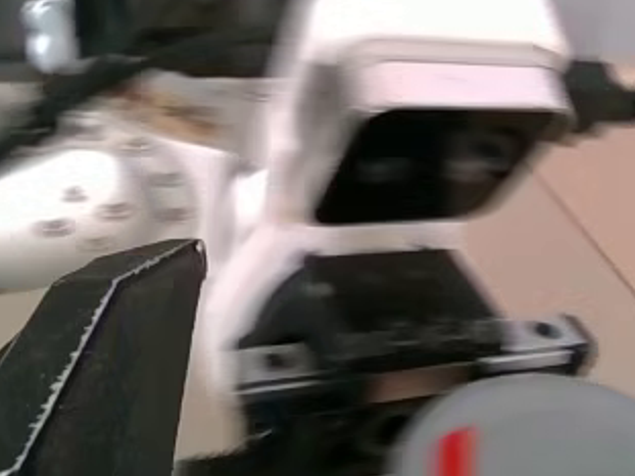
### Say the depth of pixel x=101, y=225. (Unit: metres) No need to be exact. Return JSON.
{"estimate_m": 0.23}

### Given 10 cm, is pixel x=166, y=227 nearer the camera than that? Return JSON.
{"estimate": false}

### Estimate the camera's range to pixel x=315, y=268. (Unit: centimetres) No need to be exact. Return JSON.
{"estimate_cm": 16}

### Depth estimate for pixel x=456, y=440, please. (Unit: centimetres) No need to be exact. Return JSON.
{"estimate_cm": 10}

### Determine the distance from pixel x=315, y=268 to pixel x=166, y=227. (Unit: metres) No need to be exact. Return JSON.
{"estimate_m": 0.08}

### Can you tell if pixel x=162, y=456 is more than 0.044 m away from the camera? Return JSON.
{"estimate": true}

